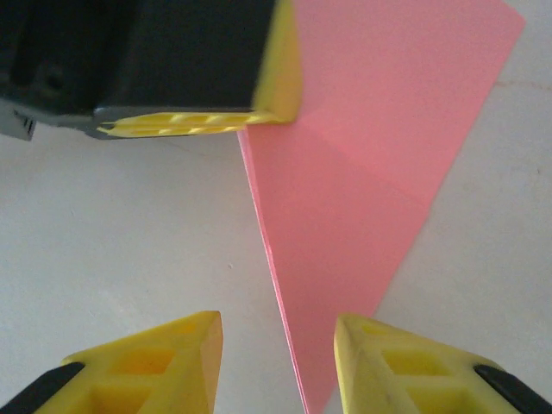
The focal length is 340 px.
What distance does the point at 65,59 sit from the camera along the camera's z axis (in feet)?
0.232

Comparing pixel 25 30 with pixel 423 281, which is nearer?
pixel 25 30

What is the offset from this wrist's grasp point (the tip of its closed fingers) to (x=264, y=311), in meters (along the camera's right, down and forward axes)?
(-0.006, 0.012, 0.052)

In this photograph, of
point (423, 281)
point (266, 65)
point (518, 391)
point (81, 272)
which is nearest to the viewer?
point (518, 391)

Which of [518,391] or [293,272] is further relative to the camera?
[293,272]

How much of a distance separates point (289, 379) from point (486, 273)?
9.2 centimetres

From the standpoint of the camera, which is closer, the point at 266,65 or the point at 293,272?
the point at 266,65

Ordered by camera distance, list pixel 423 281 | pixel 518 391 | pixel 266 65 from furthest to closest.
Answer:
pixel 423 281 > pixel 266 65 > pixel 518 391

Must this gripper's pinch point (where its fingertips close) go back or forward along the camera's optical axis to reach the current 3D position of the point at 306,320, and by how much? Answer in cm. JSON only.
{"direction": "forward", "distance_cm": 4.9}

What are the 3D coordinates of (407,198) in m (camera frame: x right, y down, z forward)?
(0.057, -0.004, 0.146)

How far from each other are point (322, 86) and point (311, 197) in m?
0.053

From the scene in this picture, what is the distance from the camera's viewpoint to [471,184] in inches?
5.62

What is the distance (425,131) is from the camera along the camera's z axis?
5.88 inches

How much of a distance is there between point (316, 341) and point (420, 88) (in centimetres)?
12.1

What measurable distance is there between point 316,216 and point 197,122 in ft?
0.246

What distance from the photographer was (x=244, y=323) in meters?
0.147

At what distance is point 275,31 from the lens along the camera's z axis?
91 mm

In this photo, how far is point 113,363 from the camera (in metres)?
0.065

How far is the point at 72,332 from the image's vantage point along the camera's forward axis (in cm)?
15.7

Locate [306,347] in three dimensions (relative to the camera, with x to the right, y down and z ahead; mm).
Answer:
(13, 59, 141)

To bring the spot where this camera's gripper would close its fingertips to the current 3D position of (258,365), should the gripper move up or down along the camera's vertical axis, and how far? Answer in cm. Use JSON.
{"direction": "down", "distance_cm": 3.3}

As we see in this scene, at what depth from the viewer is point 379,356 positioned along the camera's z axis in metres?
0.068

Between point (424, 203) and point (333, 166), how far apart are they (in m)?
0.042

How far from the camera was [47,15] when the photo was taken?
6.9cm

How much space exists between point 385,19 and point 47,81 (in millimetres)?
150

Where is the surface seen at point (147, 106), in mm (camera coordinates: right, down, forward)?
(-27, -22, 73)

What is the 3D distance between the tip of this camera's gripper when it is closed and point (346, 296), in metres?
0.057
